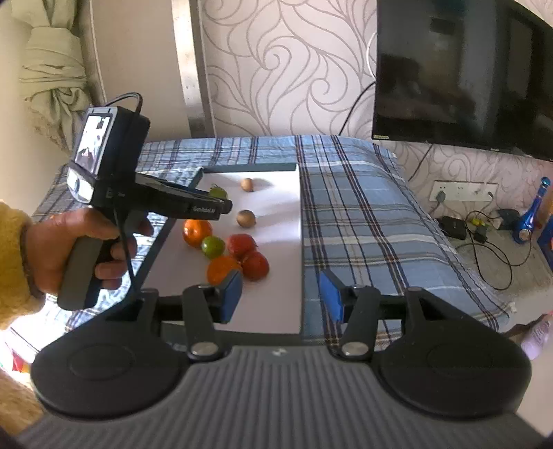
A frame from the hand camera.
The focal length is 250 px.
**Question:** How far does the spot at pixel <370, 110> lie from the point of view of this shot?
A. 53.1 inches B. 26.5 inches
**Answer:** B

**Question:** How far does the spot at pixel <86, 143> lie from the point of view of this shot?
A. 10.6 inches B. 6.3 inches
**Answer:** B

**Question:** How far does the spot at pixel <138, 238> lie from the point of view of this shot?
A. 61.0 inches B. 29.1 inches C. 127.8 inches D. 13.9 inches
**Answer:** D

**Question:** How far does the spot at pixel <323, 231> lie from the point of view of this shot?
A. 20.5 inches B. 13.5 inches
**Answer:** B

**Question:** How far does the spot at pixel <190, 257> lie from the point of view of this shot?
A. 7.9 inches B. 12.1 inches
**Answer:** B

**Question:** How far does the spot at pixel <106, 118> lie from the point of view of this shot?
A. 5.8 inches B. 10.8 inches
**Answer:** A

